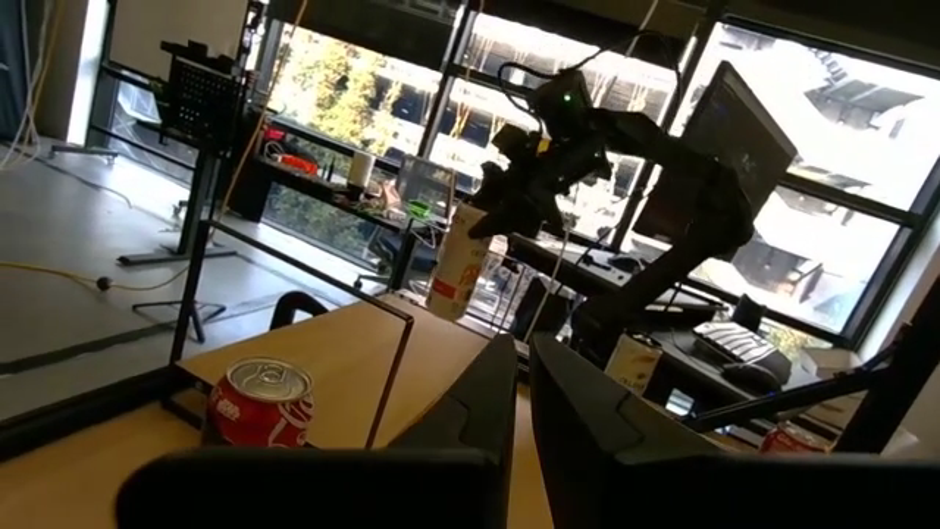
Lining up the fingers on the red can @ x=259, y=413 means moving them 14 cm left and 13 cm down.
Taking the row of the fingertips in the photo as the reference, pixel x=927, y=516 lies below it.
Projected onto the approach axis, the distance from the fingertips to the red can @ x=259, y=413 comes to 14 cm.
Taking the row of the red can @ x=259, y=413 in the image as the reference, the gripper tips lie above it.
